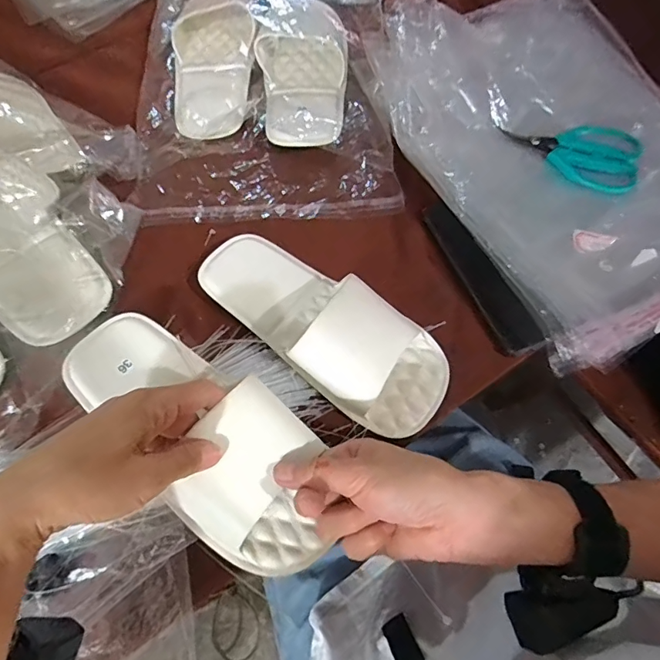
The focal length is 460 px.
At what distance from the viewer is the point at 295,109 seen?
0.492 meters

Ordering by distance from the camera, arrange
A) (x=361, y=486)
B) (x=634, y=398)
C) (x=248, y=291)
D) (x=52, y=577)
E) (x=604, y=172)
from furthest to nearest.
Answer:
(x=634, y=398), (x=604, y=172), (x=248, y=291), (x=52, y=577), (x=361, y=486)

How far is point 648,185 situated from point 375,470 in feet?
1.346

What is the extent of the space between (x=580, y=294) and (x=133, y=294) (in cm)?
38.2

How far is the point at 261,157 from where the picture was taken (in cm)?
48.6

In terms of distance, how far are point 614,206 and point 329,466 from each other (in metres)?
0.380

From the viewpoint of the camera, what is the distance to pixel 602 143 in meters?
0.464

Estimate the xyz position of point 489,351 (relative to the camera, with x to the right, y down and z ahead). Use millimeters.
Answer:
(135, 18, 388)

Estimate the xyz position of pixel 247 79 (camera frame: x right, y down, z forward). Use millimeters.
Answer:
(-93, -283, 518)

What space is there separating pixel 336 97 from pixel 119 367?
1.210 ft

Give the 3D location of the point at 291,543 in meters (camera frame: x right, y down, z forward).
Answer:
(-0.026, 0.143, 0.305)

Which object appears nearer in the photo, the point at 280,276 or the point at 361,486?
the point at 361,486

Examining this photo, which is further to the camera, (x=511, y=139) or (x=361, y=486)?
(x=511, y=139)

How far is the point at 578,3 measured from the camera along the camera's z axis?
49.9 cm

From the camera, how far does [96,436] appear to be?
22.9cm

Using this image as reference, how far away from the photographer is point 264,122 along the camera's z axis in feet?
1.612

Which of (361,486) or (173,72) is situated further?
(173,72)

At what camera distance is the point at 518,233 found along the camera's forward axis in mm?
390

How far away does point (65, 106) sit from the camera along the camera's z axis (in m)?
0.503

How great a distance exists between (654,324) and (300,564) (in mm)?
342

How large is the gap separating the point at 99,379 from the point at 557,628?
34.8 centimetres

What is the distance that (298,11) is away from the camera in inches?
19.82

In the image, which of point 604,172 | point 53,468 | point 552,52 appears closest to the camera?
point 53,468
